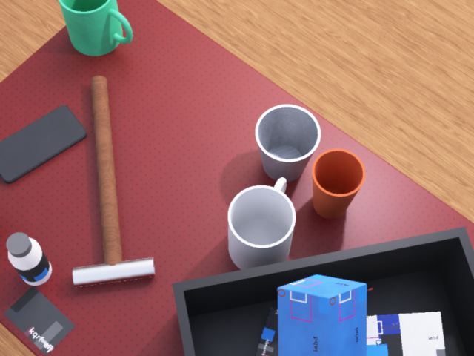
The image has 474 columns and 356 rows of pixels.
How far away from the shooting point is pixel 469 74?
7.223 ft

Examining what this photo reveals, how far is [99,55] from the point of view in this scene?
50.09 inches

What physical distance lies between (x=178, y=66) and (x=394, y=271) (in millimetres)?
468

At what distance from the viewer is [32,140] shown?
1.196m

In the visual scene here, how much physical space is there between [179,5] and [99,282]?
136.6 centimetres

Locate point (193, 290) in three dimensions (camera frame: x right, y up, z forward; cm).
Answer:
(-5.4, -13.9, 98.6)

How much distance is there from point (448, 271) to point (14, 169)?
637mm

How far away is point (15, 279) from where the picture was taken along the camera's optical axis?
110.9cm

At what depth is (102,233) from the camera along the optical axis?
3.681 ft

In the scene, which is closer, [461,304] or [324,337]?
[324,337]

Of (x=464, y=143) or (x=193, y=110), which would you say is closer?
(x=193, y=110)

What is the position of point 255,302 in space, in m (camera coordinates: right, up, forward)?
(0.025, -0.169, 1.086)

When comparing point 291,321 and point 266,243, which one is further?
point 266,243

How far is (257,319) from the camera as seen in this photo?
1.084 meters

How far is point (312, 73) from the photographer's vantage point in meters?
2.200

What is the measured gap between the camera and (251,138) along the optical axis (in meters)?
1.209

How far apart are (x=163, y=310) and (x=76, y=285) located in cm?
12.3
